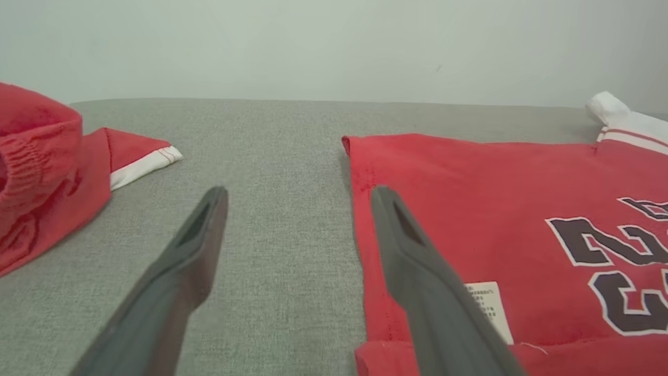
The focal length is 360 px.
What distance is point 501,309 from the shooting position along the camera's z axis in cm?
21.3

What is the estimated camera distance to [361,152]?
0.30 metres

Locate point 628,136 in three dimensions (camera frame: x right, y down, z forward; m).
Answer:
(0.284, -0.050, 0.365)

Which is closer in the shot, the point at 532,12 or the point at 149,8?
the point at 149,8

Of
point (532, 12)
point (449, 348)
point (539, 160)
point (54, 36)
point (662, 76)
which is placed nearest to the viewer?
point (449, 348)

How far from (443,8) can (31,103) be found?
1.886 ft

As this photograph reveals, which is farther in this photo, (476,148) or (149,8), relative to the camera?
(149,8)

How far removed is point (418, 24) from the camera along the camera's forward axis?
587 mm

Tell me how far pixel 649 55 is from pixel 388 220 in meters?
0.83

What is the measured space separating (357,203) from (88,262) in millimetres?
185

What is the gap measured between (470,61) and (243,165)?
0.49 metres

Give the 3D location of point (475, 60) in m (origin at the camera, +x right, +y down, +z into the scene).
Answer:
(0.240, -0.218, 0.633)

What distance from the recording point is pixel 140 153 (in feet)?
0.94

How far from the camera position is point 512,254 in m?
0.25

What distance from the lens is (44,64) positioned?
531 mm

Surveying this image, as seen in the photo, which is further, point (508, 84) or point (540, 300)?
point (508, 84)

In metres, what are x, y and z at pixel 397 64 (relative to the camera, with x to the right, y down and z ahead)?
(0.107, -0.209, 0.618)

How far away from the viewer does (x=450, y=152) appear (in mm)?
320

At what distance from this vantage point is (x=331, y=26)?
56.9 centimetres

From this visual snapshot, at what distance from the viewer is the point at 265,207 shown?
0.26 m

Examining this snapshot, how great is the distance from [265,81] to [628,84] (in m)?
0.67

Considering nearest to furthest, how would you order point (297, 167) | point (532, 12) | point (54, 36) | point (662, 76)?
point (297, 167)
point (54, 36)
point (532, 12)
point (662, 76)

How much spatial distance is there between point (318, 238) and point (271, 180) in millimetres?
73
